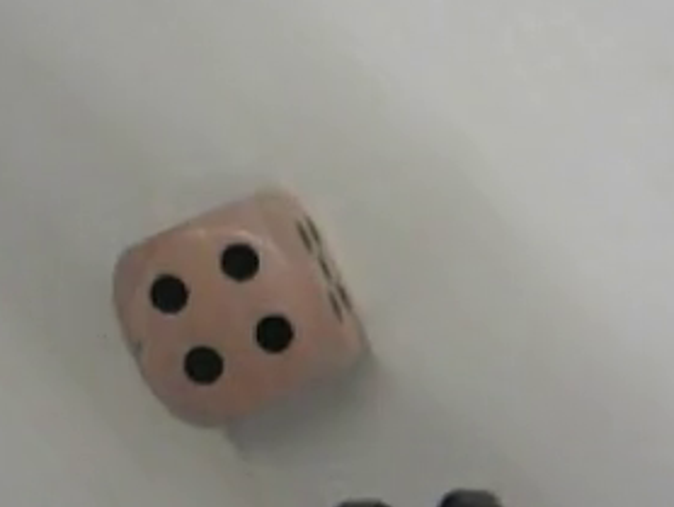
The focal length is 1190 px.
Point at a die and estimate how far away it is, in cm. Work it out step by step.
Position in the image: (233, 306)
Edge pixels: (194, 220), (273, 400)
Apparent span = sqrt((273 - 194)^2 + (400 - 220)^2) = 197 px
Real span: about 2.8 cm
Distance = focal length * real span / apparent span = 1190 * 2.8 / 197 = 16.9 cm
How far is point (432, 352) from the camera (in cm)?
19.6
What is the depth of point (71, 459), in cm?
20.2
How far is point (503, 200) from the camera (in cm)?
19.3
